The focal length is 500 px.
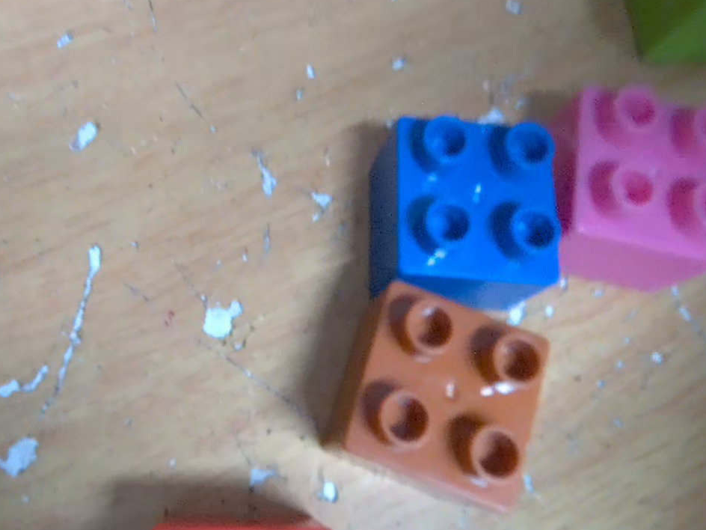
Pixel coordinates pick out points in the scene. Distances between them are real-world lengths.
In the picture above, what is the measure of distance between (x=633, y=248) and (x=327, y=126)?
6.7 cm

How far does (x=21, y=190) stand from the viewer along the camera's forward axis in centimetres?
10.1

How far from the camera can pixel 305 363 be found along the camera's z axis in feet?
0.354

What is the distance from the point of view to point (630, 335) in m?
0.131

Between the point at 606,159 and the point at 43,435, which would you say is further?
the point at 606,159

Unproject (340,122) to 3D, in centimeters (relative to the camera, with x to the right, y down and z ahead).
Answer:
(-0.4, -3.1, 12.8)

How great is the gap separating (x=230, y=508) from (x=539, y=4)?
0.140 m

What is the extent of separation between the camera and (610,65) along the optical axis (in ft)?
0.503

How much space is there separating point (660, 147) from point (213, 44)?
98mm

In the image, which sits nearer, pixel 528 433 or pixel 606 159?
pixel 528 433

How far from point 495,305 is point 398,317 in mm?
32

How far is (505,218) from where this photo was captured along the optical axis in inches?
4.16

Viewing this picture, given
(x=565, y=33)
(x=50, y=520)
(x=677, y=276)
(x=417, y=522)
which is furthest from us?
(x=565, y=33)

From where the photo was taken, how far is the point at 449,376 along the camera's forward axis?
95mm

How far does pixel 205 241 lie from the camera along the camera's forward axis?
0.361ft

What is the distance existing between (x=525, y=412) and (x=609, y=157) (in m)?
0.053

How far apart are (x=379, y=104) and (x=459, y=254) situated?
4.7cm

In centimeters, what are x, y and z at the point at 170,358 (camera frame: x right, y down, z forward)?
(-3.9, 1.8, 10.0)

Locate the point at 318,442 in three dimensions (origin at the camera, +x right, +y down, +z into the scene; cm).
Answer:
(-0.7, 3.5, 10.4)

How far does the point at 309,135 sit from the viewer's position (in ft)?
0.410

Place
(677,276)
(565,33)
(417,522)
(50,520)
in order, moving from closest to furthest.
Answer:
(50,520), (417,522), (677,276), (565,33)

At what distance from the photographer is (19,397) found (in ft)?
0.290
